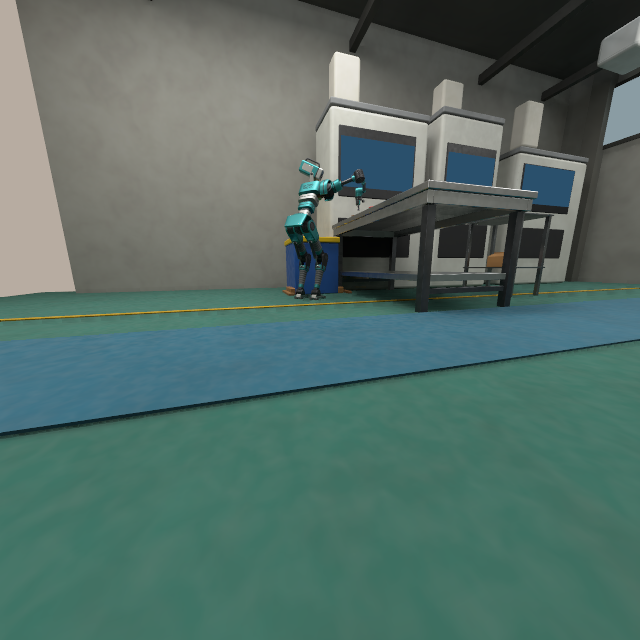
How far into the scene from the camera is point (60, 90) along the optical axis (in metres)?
2.977

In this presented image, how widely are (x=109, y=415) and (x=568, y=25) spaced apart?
722.9 centimetres

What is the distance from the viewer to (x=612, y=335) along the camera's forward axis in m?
1.138

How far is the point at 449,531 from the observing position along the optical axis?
1.022 ft

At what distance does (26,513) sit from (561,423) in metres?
0.922

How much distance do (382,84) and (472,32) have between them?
63.76 inches

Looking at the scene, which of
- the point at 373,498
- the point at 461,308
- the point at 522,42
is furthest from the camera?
the point at 522,42

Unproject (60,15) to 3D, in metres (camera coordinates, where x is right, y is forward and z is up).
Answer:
(-2.966, 2.859, 3.480)

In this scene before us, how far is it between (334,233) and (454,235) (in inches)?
76.04

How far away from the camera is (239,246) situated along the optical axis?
3.877 meters

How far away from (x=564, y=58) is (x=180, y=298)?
24.951ft

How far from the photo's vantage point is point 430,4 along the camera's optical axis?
3546 millimetres

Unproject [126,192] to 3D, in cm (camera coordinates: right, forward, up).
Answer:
(-258.8, 334.5, 170.5)

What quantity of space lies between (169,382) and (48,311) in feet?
6.981

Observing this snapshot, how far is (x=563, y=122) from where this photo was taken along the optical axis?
5.213 m

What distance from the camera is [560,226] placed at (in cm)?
439.9

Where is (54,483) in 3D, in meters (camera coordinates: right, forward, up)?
(-0.409, 0.385, -0.252)

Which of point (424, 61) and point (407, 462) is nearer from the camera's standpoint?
point (407, 462)

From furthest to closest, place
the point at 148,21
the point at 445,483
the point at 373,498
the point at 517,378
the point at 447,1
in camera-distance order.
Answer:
the point at 447,1 → the point at 148,21 → the point at 517,378 → the point at 445,483 → the point at 373,498

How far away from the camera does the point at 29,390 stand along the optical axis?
0.658 metres

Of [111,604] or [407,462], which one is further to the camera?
[407,462]

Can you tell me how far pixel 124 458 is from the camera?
0.435 metres

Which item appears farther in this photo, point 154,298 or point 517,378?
point 154,298
